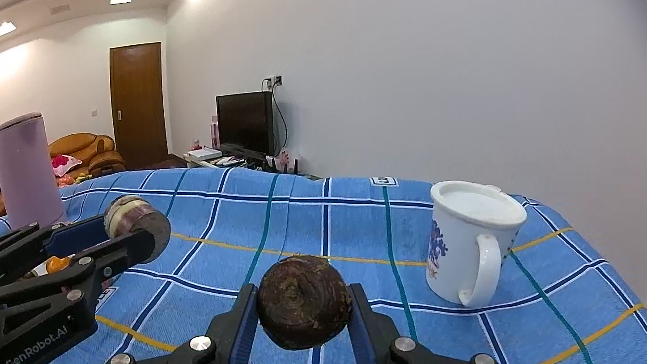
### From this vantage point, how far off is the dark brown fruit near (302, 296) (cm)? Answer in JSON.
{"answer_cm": 10.5}

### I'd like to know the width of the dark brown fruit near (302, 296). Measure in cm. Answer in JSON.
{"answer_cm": 3.8}

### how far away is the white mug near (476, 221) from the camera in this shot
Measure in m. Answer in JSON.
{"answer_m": 0.184}

